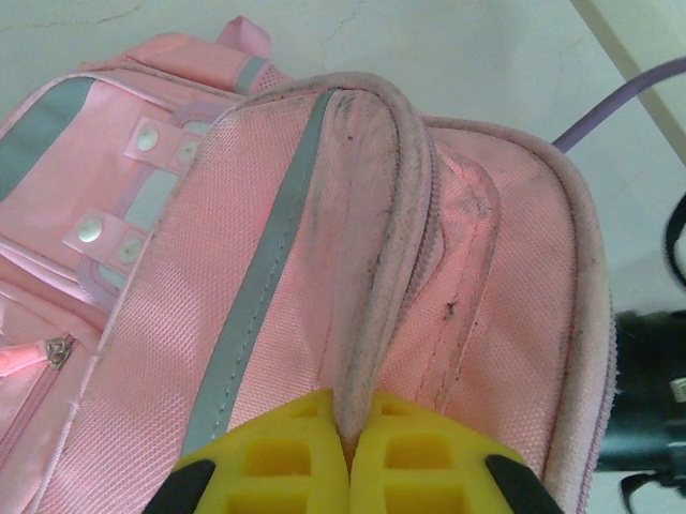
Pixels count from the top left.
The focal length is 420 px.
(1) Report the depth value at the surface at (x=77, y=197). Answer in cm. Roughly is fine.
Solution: 24 cm
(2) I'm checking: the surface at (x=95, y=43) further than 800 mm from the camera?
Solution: no
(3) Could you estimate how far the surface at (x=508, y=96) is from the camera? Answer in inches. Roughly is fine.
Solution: 17 in
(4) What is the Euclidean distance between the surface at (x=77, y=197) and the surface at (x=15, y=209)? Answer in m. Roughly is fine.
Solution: 0.03 m
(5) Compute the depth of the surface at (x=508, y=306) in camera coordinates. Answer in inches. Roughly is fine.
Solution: 4 in
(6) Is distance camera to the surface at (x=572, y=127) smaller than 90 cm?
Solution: yes
